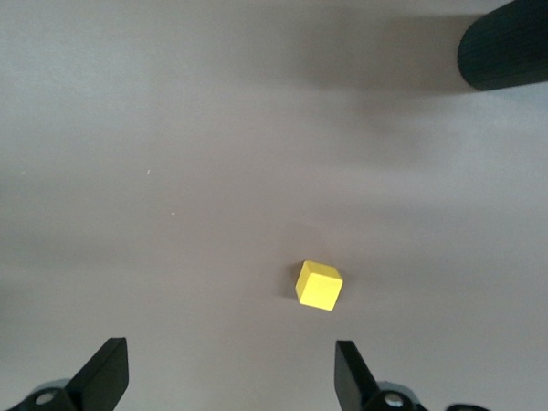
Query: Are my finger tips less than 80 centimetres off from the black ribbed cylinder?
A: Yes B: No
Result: A
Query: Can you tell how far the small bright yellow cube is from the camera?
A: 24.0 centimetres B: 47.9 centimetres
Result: B
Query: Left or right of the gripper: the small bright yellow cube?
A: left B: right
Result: B
